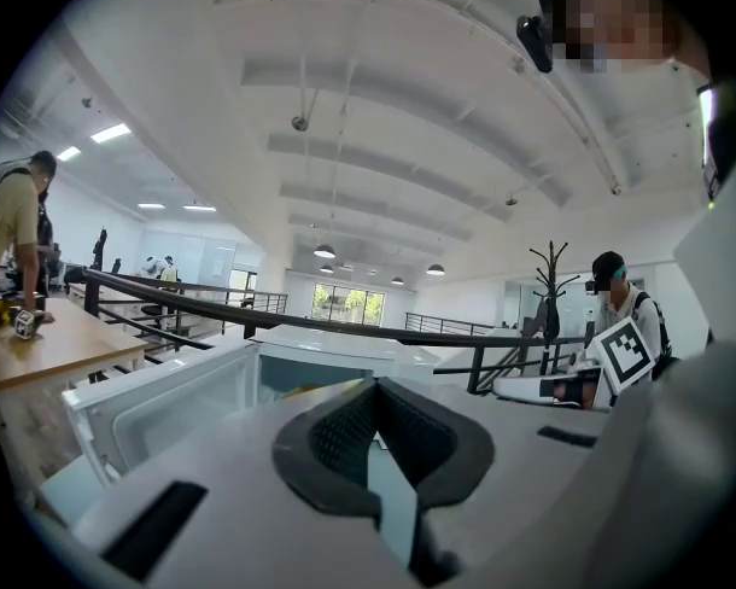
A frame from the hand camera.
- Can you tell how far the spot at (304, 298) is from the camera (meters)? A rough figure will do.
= 6.0
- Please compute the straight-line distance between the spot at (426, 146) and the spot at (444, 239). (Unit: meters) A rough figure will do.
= 3.2
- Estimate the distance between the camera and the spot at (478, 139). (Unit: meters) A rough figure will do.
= 1.9
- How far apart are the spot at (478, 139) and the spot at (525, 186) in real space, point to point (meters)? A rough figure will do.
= 1.4
